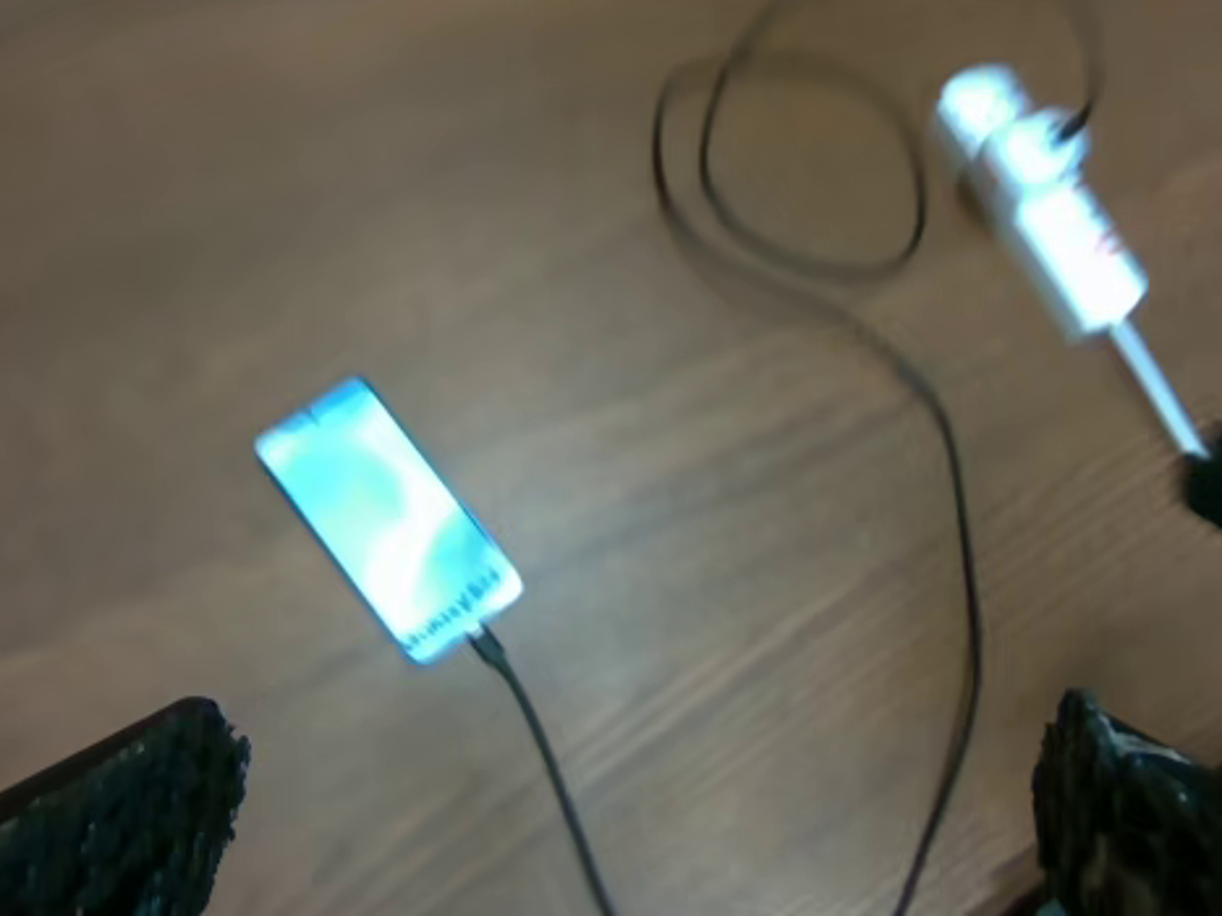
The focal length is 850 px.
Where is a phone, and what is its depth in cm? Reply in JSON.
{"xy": [422, 561], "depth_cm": 48.2}
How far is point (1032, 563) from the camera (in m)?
0.556
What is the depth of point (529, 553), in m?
0.500
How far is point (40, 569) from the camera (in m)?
0.452
